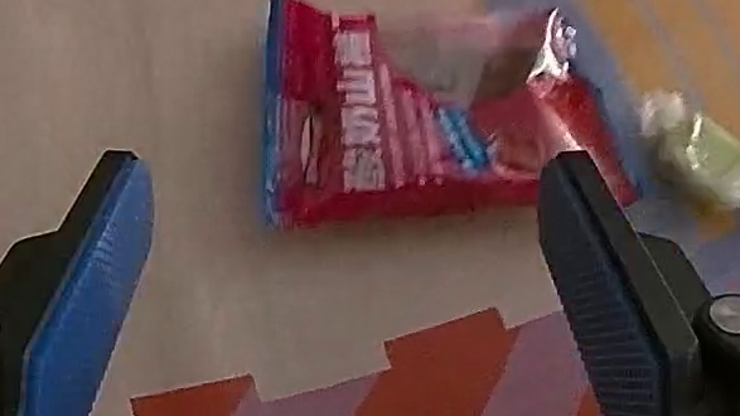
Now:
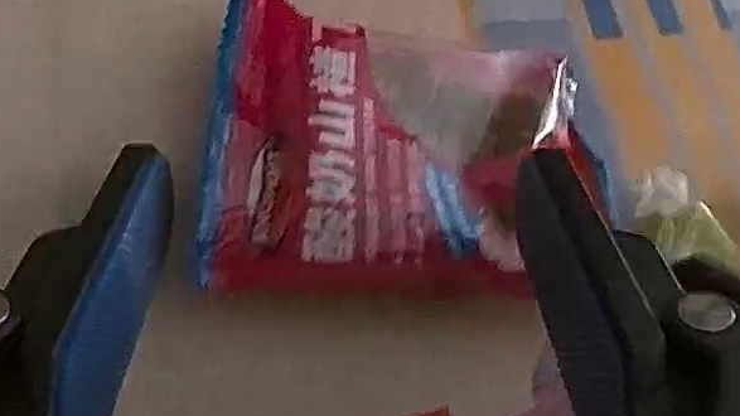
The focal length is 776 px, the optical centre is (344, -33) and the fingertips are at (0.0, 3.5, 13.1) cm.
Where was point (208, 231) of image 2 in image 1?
[273, 182]
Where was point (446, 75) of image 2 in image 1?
[453, 40]
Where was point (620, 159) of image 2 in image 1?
[623, 88]
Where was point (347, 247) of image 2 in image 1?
[379, 176]
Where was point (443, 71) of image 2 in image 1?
[449, 38]
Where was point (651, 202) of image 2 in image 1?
[653, 121]
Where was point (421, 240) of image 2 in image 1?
[439, 164]
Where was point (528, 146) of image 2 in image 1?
[527, 89]
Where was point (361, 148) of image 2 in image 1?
[382, 101]
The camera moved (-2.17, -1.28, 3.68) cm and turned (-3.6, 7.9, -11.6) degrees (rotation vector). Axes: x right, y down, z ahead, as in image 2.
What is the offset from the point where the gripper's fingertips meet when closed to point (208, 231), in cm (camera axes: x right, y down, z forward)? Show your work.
Match in image 1: (273, 182)
Lens distortion: large, but it mostly cancels out here
Corrected for the turn = (273, 182) rotated by (3.6, -7.9, 11.6) degrees = (128, 106)
Parallax in y = 106 - 231 = -125 px
Pixels from centre = 106 - (-33) = 139 px
Depth = (focal length · move down - pixels from centre · move ahead) / parallax = (776 · (-1.28) - 139 · 3.68) / (-125) = (-993.28 - 511.52) / (-125) = -1504.8 / (-125) = 12.0 cm
Right of the camera ≈ -2.2 cm
Down from the camera ≈ 4.3 cm
From the fingertips = (right, down, depth) - fingertips = (-2.2, 4.3, 12.0) - (0.0, 3.5, 13.1) = (-2.2, 0.8, -1.1) cm
Would the fingertips close on that exact spot? maybe
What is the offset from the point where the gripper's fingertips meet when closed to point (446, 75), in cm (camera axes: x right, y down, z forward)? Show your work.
Match in image 1: (453, 40)
Lens distortion: small
Corrected for the turn = (453, 40) rotated by (3.6, -7.9, 11.6) degrees = (334, 0)
Parallax in x = 334 - 446 = -112 px
Pixels from centre = 334 - 344 = -10 px
Depth = (focal length · move right - pixels from centre · move ahead) / parallax = (776 · (-2.17) - (-10) · 3.68) / (-112) = (-1683.92 - (-36.8)) / (-112) = -1647.12 / (-112) = 14.7 cm
Right of the camera = (x - centre x) · depth / focal length = (446 - 344) · 14.7 / 776 = 1.9 cm
Down from the camera = (y - centre y) · depth / focal length = (75 - (-33)) · 14.7 / 776 = 2.0 cm
From the fingertips = (right, down, depth) - fingertips = (1.9, 2.0, 14.7) - (0.0, 3.5, 13.1) = (1.9, -1.5, 1.6) cm
Would the fingertips close on that exact spot? no
